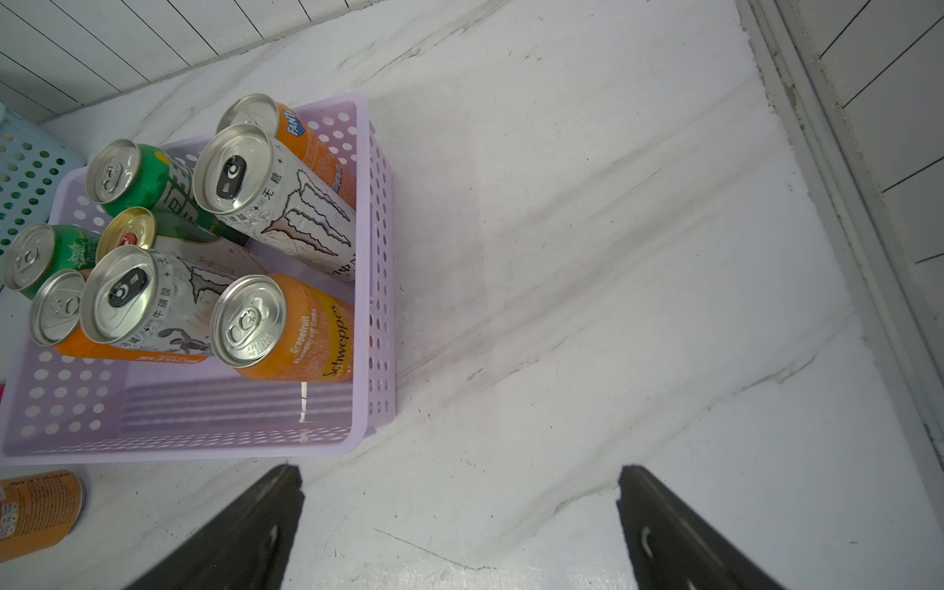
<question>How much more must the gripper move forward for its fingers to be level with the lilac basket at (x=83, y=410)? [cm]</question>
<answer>About 17.3 cm</answer>
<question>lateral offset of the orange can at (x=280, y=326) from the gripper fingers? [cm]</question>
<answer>Left 10.8 cm</answer>
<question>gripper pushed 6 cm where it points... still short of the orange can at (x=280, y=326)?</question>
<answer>Yes</answer>
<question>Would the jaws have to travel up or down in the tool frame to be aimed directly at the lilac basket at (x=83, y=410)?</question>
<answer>Down</answer>
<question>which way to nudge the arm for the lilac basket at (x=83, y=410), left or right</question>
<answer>Left</answer>
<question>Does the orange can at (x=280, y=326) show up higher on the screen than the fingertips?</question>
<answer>Yes</answer>
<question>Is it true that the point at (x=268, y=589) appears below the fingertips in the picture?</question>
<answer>Yes</answer>
